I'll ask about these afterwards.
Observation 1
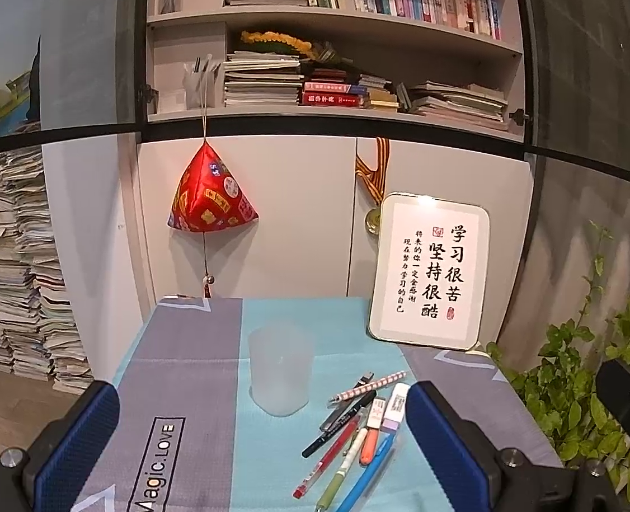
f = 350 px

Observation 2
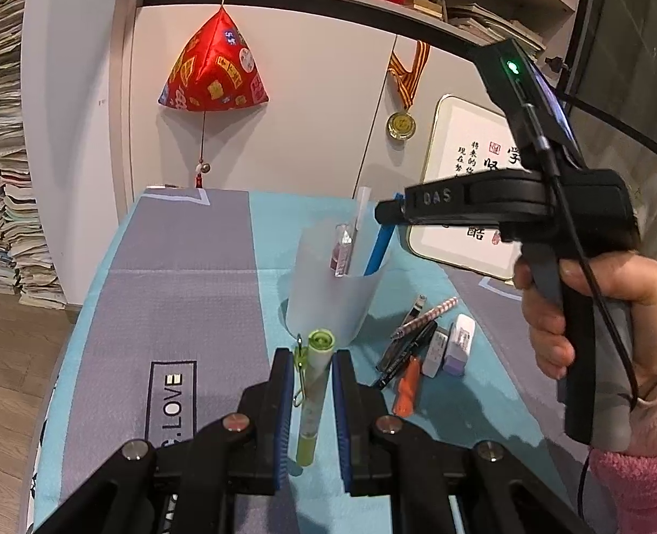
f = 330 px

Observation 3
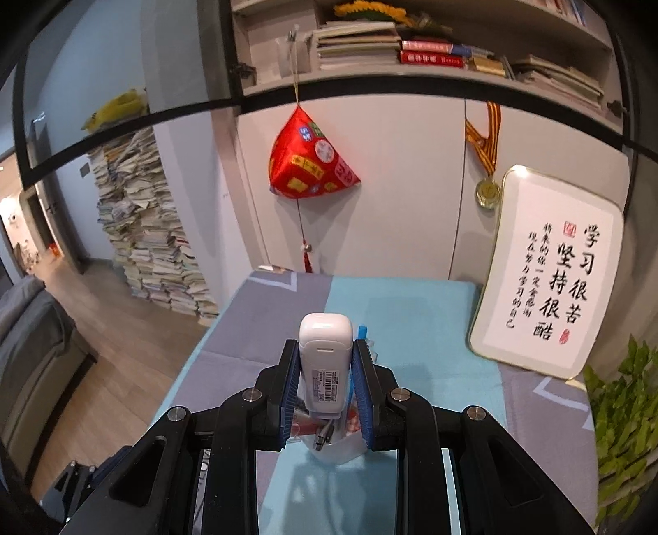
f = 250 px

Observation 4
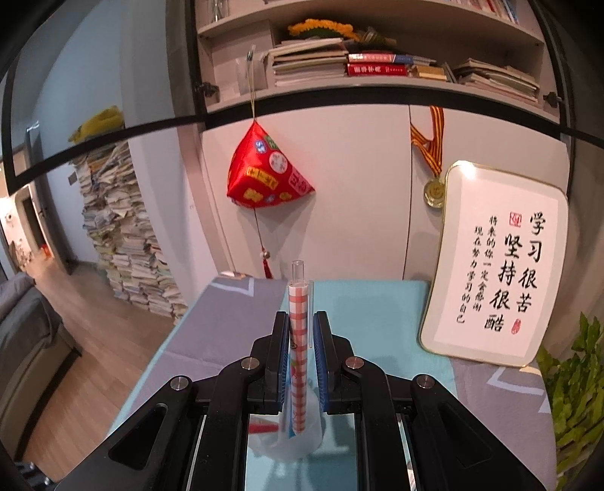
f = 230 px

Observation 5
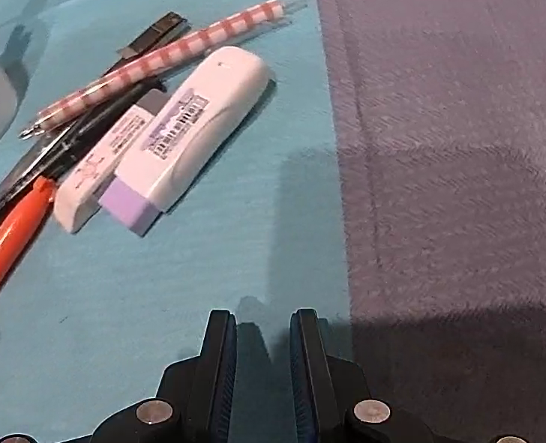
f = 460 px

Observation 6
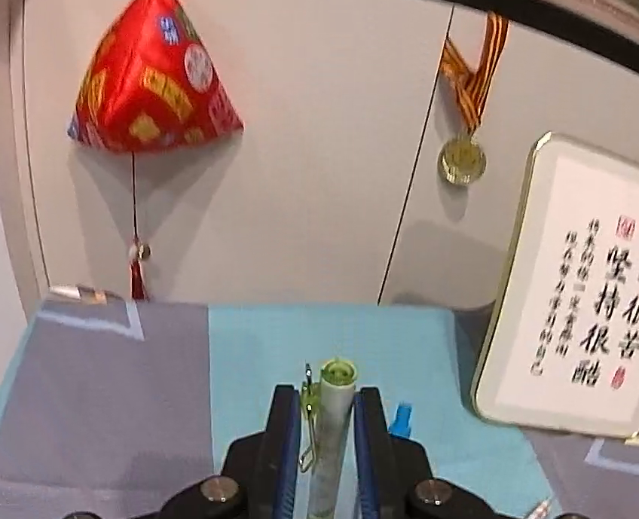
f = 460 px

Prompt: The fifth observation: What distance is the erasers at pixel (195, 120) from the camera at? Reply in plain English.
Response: Along the camera's viewing axis, the erasers at pixel (195, 120) is 6.2 inches out.

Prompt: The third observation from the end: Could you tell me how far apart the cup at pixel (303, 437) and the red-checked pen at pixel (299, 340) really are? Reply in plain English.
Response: The red-checked pen at pixel (299, 340) lies at a distance from the cup at pixel (303, 437) of about 4.1 inches.

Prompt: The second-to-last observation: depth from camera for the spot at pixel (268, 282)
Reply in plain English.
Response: Measured from the camera, the spot at pixel (268, 282) is 5.7 inches away.

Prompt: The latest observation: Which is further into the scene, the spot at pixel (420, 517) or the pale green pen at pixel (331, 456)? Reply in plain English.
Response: Between the pale green pen at pixel (331, 456) and the spot at pixel (420, 517), the one that lies farther from the camera is the pale green pen at pixel (331, 456).

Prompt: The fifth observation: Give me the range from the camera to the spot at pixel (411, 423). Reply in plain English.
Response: The distance between the lens and the spot at pixel (411, 423) is 2.9 inches.

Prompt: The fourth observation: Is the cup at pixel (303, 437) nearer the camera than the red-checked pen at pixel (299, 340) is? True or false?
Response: false

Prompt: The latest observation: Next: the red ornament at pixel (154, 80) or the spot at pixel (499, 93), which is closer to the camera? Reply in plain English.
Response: Weighing the red ornament at pixel (154, 80) against the spot at pixel (499, 93) for camera distance, the nearer is the red ornament at pixel (154, 80).

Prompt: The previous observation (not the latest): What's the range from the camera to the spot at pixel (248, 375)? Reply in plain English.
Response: The depth of the spot at pixel (248, 375) is 5.2 inches.

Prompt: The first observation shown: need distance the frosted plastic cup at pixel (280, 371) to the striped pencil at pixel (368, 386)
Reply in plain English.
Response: The 3D distance between the frosted plastic cup at pixel (280, 371) and the striped pencil at pixel (368, 386) comes to 5.3 inches.

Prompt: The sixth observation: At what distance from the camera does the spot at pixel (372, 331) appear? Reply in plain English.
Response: The spot at pixel (372, 331) appears at a camera distance of 17.2 inches.

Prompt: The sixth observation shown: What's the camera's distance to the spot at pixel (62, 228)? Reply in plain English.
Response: The depth of the spot at pixel (62, 228) is 23.0 inches.

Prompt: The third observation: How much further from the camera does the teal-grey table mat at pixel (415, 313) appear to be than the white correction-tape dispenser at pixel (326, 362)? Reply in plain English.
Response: Measured from the camera, the teal-grey table mat at pixel (415, 313) sits behind the white correction-tape dispenser at pixel (326, 362) by 9.7 inches.

